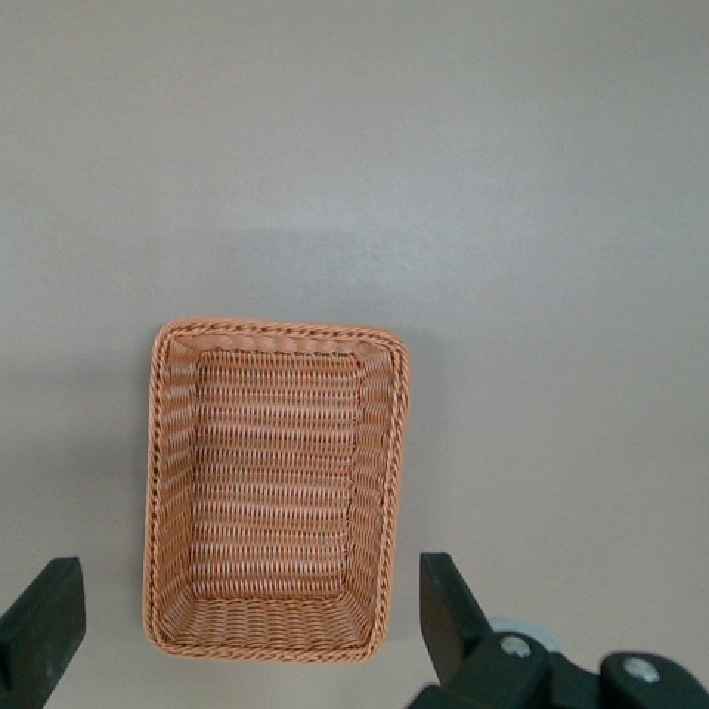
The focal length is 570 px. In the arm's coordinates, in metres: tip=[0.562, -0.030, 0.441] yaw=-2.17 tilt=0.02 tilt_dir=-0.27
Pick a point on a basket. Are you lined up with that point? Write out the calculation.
Basket: at (278, 417)
Going straight down, the gripper lands at: (278, 376)
Offset right in the picture ~ -0.001 m
Offset up in the picture ~ -0.043 m
Picture right, in the arm's axes = (cos(yaw), sin(yaw)) = (cos(-2.17), sin(-2.17)) = (-0.564, -0.826)
Picture up, in the arm's axes = (-sin(yaw), cos(yaw)) = (0.826, -0.564)
Move = offset right * picture right + offset up * picture up = -0.001 * (-0.564, -0.826) + (-0.043) * (0.826, -0.564) = (-0.035, 0.025) m
Target = tip + move = (0.562, -0.030) + (-0.035, 0.025) = (0.527, -0.005) m
Distance to move = sqrt((-0.035)**2 + 0.025**2) = 0.043 m
Lined up (within 0.02 m)? 0.043 >= 0.02, so no
